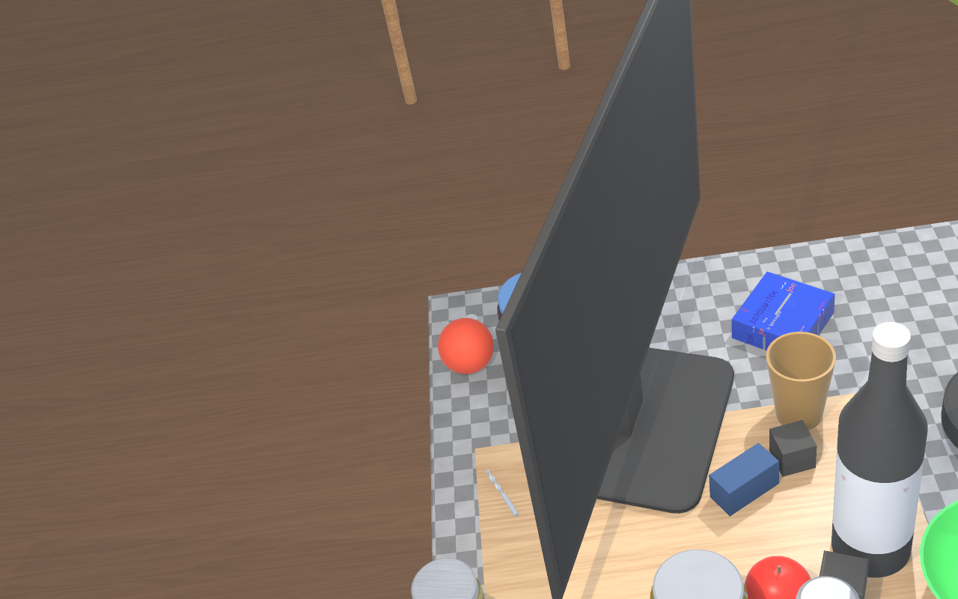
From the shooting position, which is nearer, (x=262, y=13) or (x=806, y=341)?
(x=806, y=341)

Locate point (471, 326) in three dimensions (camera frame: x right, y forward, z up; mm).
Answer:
(-8, 1469, -32)

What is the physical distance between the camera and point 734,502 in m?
1.29

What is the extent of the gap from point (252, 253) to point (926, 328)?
1.63 meters

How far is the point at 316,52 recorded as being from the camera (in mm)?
3272

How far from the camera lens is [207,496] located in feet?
7.39

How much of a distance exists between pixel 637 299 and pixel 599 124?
10.44 inches

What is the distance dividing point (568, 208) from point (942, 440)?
56.6 cm

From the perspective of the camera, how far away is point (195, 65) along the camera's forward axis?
10.897ft

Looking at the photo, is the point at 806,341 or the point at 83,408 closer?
the point at 806,341

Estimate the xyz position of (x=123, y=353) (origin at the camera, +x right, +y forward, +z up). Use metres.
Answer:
(-0.722, 2.560, -0.109)

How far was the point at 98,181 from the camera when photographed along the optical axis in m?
3.01

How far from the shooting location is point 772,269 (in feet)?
5.09

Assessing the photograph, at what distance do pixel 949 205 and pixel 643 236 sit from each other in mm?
1441

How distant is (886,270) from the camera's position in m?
1.52

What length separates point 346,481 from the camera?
2228 millimetres

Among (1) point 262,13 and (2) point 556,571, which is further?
(1) point 262,13
